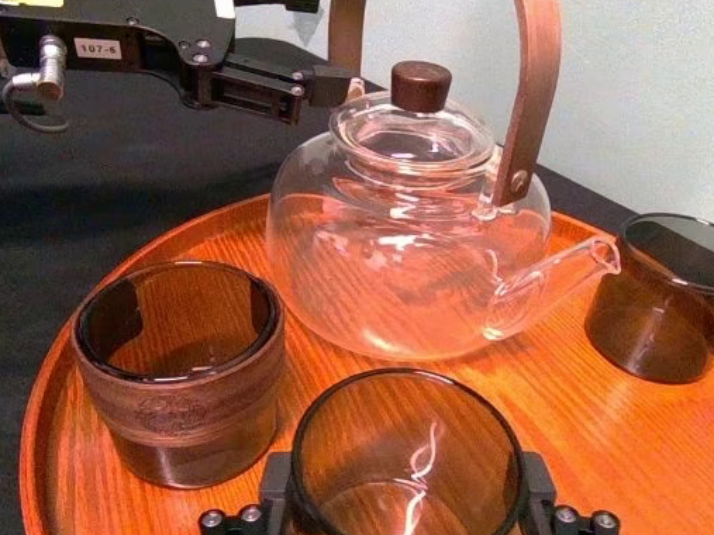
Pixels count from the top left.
camera range to the spot at (358,406) ... 18.4 cm
less depth (the spot at (680,366) vs the spot at (97,121)) ... the spot at (680,366)
the spot at (54,380) camera distance ... 23.4 cm
which farther the spot at (311,287) or the spot at (276,530) ... the spot at (311,287)
the spot at (304,389) depth ... 25.1 cm
